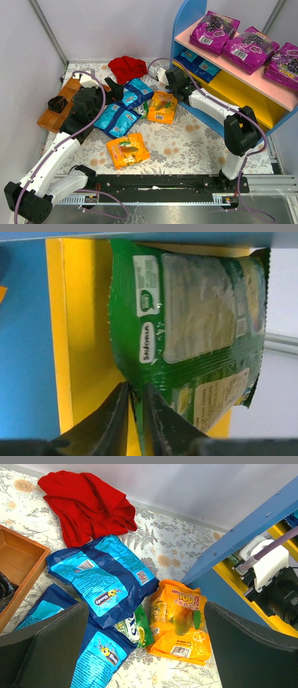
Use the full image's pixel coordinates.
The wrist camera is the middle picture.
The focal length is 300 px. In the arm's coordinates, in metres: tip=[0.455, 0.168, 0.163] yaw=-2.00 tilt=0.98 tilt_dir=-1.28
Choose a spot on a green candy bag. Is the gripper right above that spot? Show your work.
Green candy bag: pixel (192, 340)
Going straight down, the gripper lands at: (2, 338)
Offset right in the image ≈ 0.040 m
Offset up in the image ≈ 0.017 m
Image right, in the arm's axes = (cos(yaw), sin(yaw)) = (cos(-2.00), sin(-2.00)) = (-0.416, -0.909)
Image up, in the arm's axes = (-sin(yaw), cos(yaw)) = (0.909, -0.416)
Move = offset right × image right + offset up × image up = 0.040 × (-0.416, -0.909) + 0.017 × (0.909, -0.416) = (-0.001, -0.043) m
Target = tip + move = (0.455, 0.168) + (-0.001, -0.043) = (0.454, 0.125) m
Distance to move = √((-0.001)² + (-0.043)²) = 0.043 m
Lined up (within 0.02 m)? 0.043 ≥ 0.02, so no
